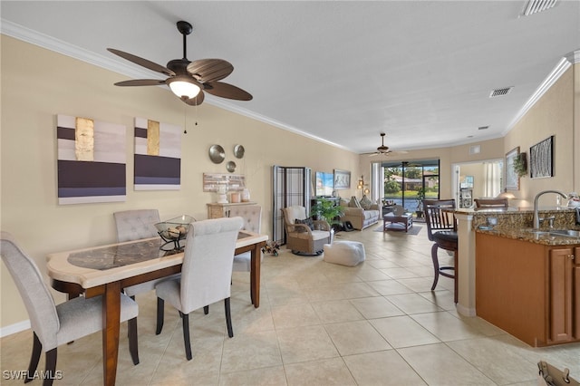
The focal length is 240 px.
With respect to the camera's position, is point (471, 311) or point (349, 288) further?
point (349, 288)

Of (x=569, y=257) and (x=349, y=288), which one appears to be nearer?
(x=569, y=257)

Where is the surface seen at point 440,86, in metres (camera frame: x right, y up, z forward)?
(2.20, 1.55, 3.46)

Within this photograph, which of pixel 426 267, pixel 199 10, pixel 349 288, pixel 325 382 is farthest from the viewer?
pixel 426 267

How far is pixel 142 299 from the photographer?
114 inches

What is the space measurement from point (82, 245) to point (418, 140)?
8.20m

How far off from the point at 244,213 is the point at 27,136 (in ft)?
7.84

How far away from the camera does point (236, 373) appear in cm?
170

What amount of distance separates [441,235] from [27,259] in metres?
3.60

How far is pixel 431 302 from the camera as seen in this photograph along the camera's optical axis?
2.72 m

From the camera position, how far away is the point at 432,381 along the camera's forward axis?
161 cm

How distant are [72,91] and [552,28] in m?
4.75

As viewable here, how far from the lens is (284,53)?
260cm

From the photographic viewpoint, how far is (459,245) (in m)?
2.50

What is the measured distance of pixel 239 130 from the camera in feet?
14.7

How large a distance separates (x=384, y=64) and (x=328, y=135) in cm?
393

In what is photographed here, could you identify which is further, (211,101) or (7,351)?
(211,101)

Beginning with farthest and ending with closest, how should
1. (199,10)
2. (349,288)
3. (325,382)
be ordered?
(349,288), (199,10), (325,382)

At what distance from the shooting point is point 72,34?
90.0 inches

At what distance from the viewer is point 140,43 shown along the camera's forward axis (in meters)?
2.42

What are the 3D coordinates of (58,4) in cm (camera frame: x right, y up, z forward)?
(-187, 152, 192)

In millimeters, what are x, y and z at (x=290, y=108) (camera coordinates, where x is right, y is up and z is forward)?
(8, 1581, 4441)

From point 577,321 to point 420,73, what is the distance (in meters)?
2.88
